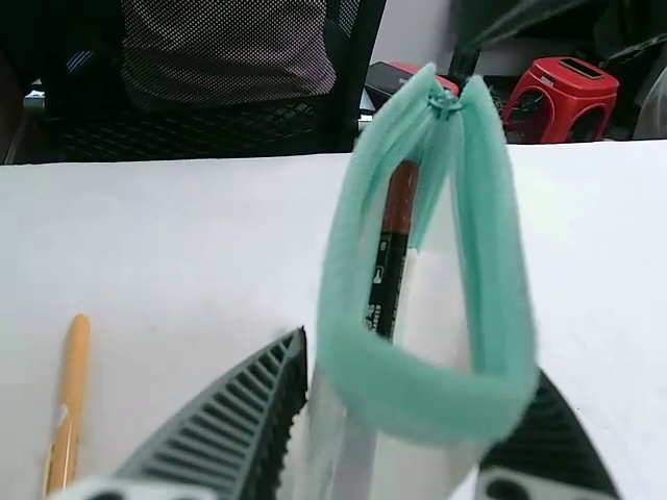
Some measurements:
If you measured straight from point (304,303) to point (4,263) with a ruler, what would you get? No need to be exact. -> 23 cm
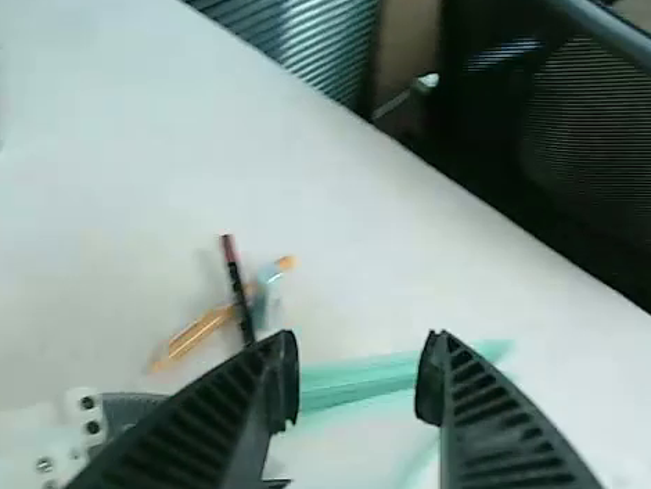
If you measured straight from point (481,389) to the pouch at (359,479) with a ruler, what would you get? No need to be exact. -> 30 cm
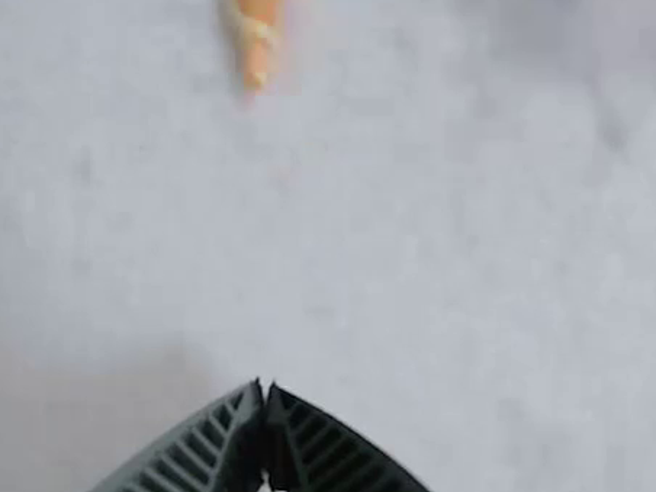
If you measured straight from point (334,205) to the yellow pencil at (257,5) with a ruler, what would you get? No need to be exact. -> 7 cm
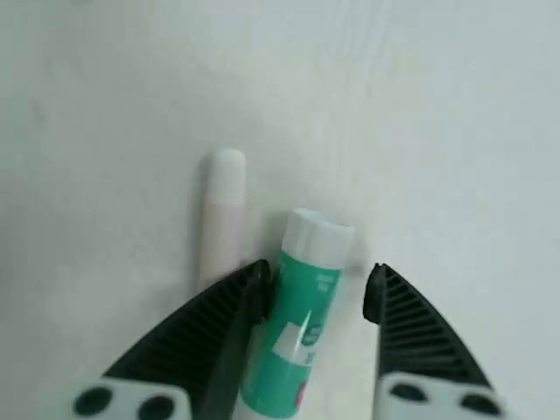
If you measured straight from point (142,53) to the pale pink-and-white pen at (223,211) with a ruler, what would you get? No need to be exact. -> 6 cm
